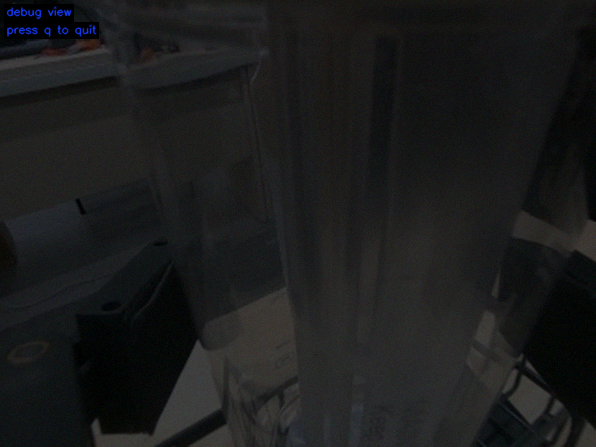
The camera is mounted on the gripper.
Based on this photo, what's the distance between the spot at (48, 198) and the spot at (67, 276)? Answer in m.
0.36 meters
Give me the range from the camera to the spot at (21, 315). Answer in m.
1.41 meters
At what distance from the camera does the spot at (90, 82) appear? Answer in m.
1.26 meters
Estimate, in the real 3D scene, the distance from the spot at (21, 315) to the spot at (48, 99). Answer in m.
0.73 meters
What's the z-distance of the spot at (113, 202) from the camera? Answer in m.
2.06 meters
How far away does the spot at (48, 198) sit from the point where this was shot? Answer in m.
1.35 meters
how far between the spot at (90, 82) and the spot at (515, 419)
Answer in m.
1.38 meters
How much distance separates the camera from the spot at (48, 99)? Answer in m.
1.22 meters
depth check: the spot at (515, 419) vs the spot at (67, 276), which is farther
the spot at (67, 276)
